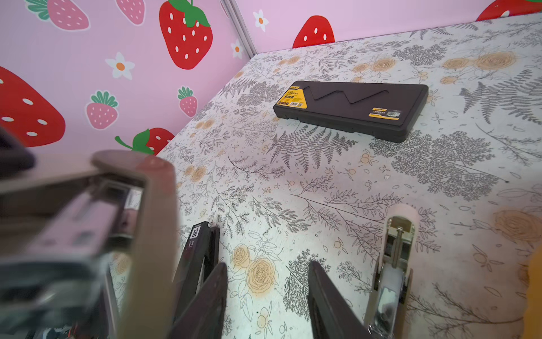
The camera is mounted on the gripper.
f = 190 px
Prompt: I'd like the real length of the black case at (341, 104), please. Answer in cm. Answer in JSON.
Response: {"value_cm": 25}

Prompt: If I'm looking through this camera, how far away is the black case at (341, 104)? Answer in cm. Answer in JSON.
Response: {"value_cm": 32}

